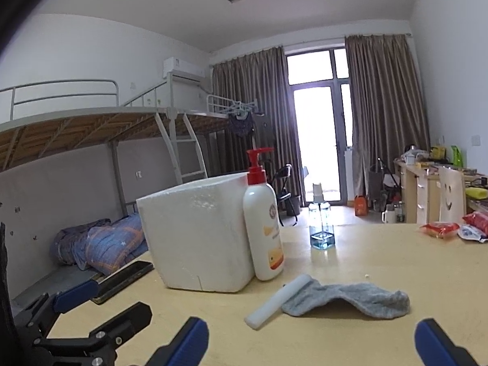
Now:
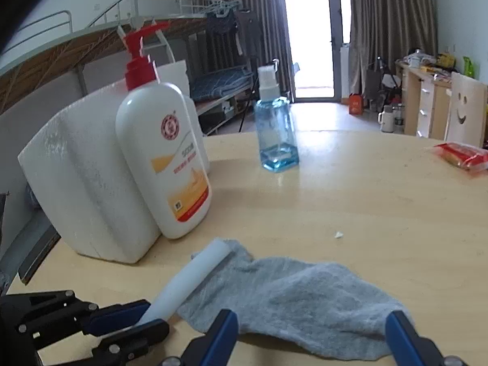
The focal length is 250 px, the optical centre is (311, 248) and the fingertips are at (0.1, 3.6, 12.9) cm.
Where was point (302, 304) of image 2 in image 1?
[353, 293]
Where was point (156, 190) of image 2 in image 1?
[263, 246]
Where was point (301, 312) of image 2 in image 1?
[353, 296]
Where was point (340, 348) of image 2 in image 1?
[375, 311]
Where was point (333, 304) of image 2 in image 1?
[370, 292]
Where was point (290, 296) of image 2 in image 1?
[347, 289]
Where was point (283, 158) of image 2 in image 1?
[326, 241]
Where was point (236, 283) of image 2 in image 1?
[315, 294]
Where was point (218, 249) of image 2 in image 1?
[304, 278]
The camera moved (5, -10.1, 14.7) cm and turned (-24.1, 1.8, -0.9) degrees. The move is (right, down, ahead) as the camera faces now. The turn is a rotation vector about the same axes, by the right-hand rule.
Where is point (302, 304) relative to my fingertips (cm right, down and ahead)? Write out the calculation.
Same point in image 1: (353, 293)
Lens distortion: small
Without the rotation = (353, 293) rotated by (24.1, -1.8, 0.9) degrees = (345, 187)
Parallax in y = 187 - 304 = -117 px
Pixels from centre = 187 - 248 = -61 px
Depth = (focal length * move down - pixels from centre * move ahead) / parallax = (250 * (-10.1) - (-61) * 14.7) / (-117) = (-2525 - (-896.7)) / (-117) = -1628.3 / (-117) = 13.9 cm
Right of the camera = (x - centre x) * depth / focal length = (302 - 311) * 13.9 / 250 = -0.5 cm
Down from the camera = (y - centre y) * depth / focal length = (304 - 248) * 13.9 / 250 = 3.1 cm
From the fingertips = (right, down, depth) - fingertips = (-0.5, 3.1, 13.9) - (0.1, 3.6, 12.9) = (-0.6, -0.5, 1.0) cm
Would closing now pinch that exact spot? maybe
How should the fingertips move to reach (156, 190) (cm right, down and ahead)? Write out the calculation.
Same point in image 1: (263, 246)
Lens distortion: too large to triangulate
Depth by eye: about 17.6 cm
Right of the camera: about -13.0 cm
Down from the camera: about -4.9 cm
From the fingertips = (right, down, depth) - fingertips = (-13.0, -4.9, 17.6) - (0.1, 3.6, 12.9) = (-13.1, -8.5, 4.7) cm
Would closing now pinch that exact spot? no
